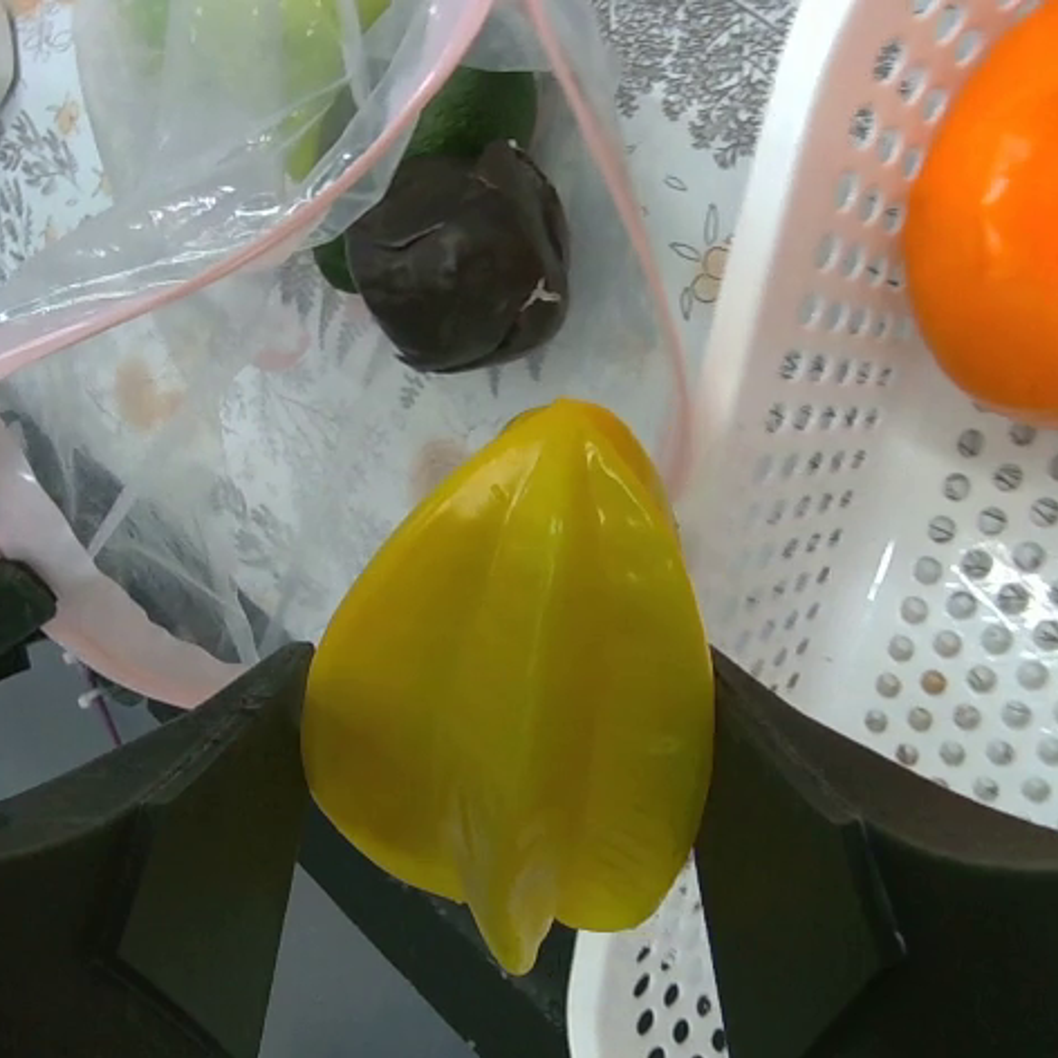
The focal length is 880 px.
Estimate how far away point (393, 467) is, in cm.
35.6
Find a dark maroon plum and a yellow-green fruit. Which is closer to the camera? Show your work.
Dark maroon plum: pixel (462, 254), depth ≈ 21.7 cm
Yellow-green fruit: pixel (512, 673), depth ≈ 11.1 cm
Depths: 11.1 < 21.7
Closer to the camera: yellow-green fruit
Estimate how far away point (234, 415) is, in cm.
41.1
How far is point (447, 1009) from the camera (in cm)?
40.9
